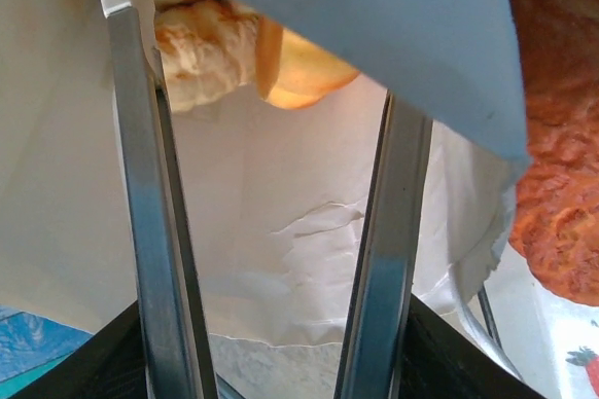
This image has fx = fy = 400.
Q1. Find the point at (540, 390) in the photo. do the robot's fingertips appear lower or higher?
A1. Higher

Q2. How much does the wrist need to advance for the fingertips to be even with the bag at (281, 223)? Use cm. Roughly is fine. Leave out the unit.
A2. 14

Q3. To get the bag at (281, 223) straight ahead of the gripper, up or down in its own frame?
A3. down

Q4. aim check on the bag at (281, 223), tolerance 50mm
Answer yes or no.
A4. No

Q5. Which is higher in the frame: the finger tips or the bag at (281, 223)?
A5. The bag at (281, 223)

